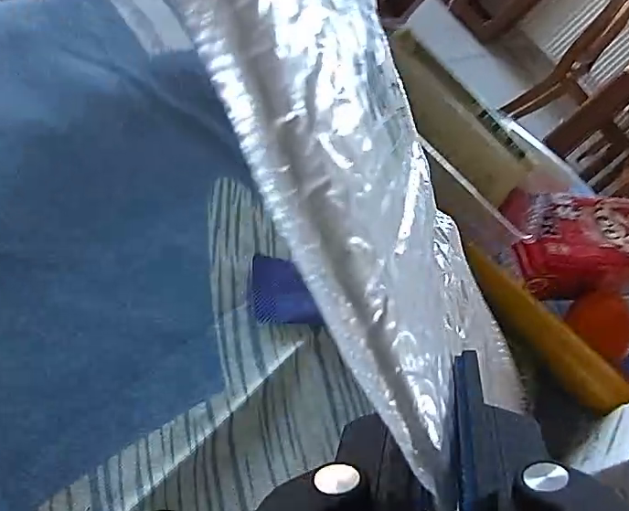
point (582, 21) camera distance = 3086 millimetres
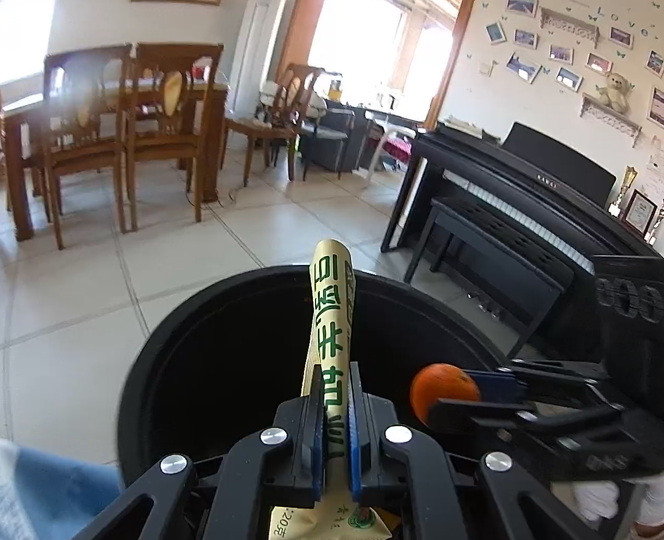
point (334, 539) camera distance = 71 millimetres
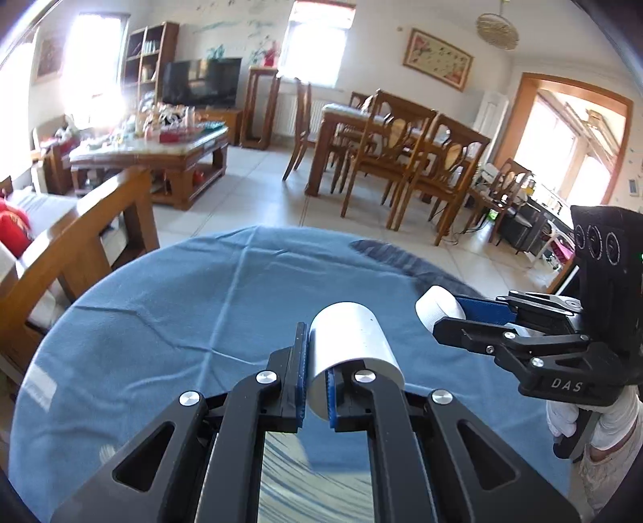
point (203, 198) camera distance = 1756 millimetres
